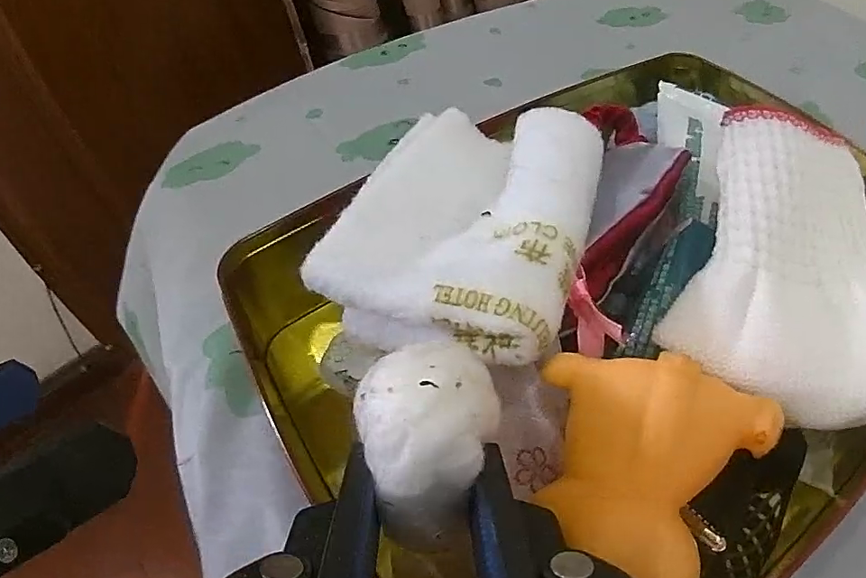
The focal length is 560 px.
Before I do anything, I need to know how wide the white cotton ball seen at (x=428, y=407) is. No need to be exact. 0.03 metres
